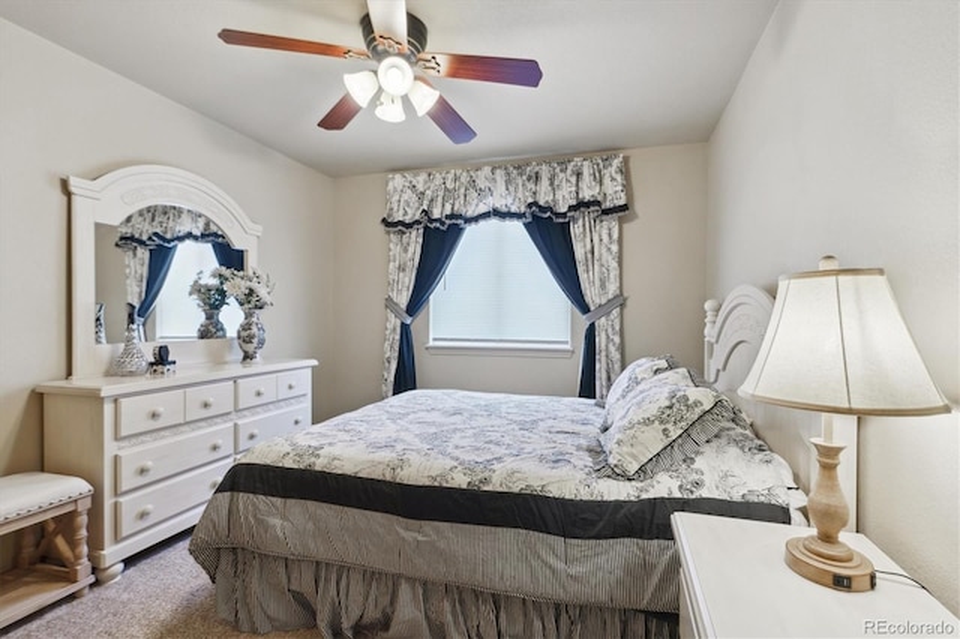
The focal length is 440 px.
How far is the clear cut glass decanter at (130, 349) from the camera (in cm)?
236.3
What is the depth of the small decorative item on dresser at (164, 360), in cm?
244.9
